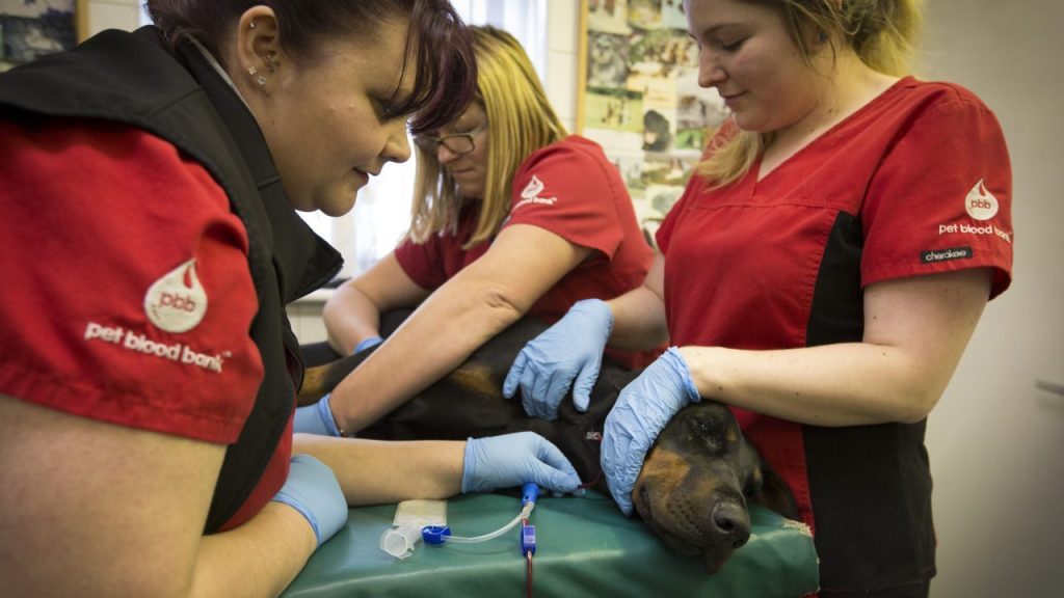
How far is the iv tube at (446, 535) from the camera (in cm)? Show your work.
Endpoints: (423, 541), (541, 492)
Physical size ≈ 17.1 cm
Apparent size = sqrt((541 - 423)^2 + (541 - 492)^2) = 128 px
Focal length ≈ 680 px
Depth = focal length * physical size / apparent size = 680 * 17.1 / 128 = 90.8 cm
